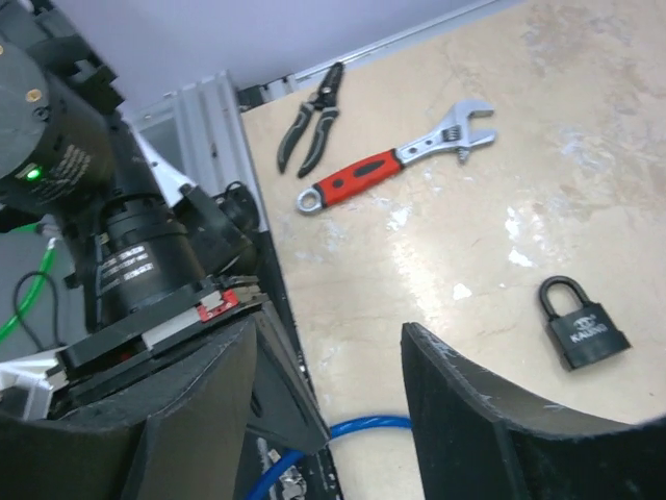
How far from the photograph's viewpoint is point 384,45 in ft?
2.088

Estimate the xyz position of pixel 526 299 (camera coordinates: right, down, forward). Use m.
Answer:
(0.197, 0.050, 0.458)

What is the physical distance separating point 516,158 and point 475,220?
3.53 inches

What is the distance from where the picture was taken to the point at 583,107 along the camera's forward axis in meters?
0.521

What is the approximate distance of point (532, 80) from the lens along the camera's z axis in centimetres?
54.7

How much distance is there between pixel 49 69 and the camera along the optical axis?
8.97 inches

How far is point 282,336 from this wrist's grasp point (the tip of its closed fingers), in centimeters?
8.9

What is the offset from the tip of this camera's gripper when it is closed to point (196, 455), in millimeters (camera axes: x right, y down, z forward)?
(-22, 8, -69)

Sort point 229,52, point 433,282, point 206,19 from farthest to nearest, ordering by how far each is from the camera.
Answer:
point 229,52 > point 206,19 > point 433,282

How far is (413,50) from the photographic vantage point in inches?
23.66

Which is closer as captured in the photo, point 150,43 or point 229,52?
point 150,43

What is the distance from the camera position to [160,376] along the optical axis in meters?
0.090

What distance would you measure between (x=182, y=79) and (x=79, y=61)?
0.438 metres

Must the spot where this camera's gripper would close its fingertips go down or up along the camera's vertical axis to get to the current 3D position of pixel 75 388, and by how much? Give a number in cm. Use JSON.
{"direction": "down", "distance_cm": 3.7}

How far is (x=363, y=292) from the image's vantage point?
0.496 meters

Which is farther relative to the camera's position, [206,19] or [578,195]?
[206,19]

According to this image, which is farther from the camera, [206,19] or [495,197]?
[206,19]

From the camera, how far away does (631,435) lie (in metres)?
0.038

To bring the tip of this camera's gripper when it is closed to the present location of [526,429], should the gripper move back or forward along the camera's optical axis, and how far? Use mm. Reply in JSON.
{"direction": "back", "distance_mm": 87}

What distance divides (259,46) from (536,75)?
14.29 inches

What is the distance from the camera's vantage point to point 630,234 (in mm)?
460

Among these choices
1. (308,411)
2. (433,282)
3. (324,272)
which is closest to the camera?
(308,411)

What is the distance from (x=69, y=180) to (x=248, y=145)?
43.9 cm

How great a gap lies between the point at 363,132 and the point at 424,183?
0.106 metres

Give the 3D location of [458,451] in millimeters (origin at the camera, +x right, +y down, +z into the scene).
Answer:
(21, 34, 76)

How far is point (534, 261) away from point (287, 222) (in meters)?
0.280

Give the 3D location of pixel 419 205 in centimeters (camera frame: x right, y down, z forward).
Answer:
(9.9, -5.1, 51.9)
